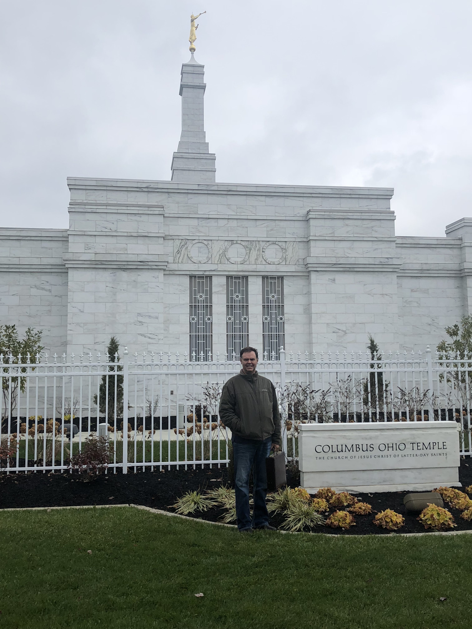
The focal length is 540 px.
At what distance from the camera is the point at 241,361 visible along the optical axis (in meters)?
6.41

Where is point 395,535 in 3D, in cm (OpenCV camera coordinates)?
(180, 248, 610)

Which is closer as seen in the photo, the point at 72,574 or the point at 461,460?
the point at 72,574

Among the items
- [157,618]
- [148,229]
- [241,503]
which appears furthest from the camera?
[148,229]

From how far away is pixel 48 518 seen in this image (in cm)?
673

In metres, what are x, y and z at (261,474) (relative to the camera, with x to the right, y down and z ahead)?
(0.29, 1.85, 6.28)

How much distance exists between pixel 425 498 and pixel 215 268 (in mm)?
11915

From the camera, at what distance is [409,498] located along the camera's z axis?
22.6 feet

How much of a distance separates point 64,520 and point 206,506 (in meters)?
1.82

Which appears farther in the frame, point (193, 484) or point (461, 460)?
point (461, 460)

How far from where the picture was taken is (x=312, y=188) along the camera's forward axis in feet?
61.9

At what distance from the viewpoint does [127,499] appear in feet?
25.7

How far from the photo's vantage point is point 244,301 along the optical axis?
58.7 ft

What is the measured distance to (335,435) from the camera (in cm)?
775

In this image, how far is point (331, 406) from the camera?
37.1 ft

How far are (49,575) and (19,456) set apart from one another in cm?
625

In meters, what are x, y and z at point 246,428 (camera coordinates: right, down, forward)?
(0.12, 1.28, 6.08)

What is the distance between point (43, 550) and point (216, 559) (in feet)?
5.88

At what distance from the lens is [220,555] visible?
5418mm

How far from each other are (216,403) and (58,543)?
599cm

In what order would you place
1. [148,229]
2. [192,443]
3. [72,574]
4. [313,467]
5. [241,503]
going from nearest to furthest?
1. [72,574]
2. [241,503]
3. [313,467]
4. [192,443]
5. [148,229]

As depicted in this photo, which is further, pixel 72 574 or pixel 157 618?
pixel 72 574

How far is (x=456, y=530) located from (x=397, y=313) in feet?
41.0
